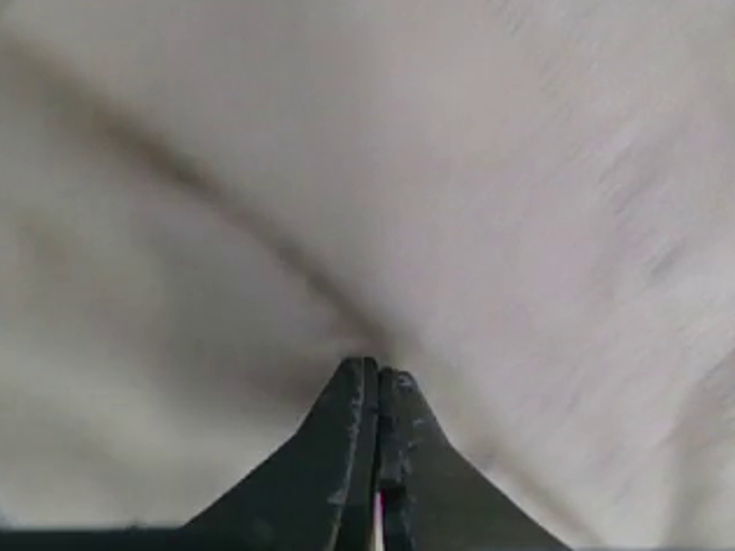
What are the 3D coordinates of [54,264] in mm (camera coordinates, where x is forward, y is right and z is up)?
(132, -45, 2)

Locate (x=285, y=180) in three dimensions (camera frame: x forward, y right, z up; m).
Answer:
(0.141, -0.013, 0.015)

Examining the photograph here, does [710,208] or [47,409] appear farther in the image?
[710,208]

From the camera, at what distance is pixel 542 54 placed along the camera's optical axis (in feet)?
0.479

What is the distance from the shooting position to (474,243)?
0.506ft

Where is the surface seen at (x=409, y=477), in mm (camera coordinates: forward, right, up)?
(96, 4, -21)

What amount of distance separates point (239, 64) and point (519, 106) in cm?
4.6

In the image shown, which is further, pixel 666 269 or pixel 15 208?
pixel 666 269

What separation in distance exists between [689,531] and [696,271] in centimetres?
5.9

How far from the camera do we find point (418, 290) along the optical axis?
154mm

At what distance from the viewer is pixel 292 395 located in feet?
0.494

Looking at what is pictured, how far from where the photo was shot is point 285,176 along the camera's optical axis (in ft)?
0.461

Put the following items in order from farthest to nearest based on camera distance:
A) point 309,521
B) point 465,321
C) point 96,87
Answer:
point 465,321, point 96,87, point 309,521

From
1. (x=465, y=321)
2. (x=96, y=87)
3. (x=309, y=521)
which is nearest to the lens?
(x=309, y=521)

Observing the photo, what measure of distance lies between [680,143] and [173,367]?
9.3 centimetres

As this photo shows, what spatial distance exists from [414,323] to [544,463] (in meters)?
0.042

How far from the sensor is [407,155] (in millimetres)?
146

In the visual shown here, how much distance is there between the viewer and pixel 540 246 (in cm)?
15.8

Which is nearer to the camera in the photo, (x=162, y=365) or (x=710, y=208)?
(x=162, y=365)

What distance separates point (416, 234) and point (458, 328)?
2.0 centimetres

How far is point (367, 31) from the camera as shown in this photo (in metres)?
0.138

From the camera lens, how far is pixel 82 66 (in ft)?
0.417
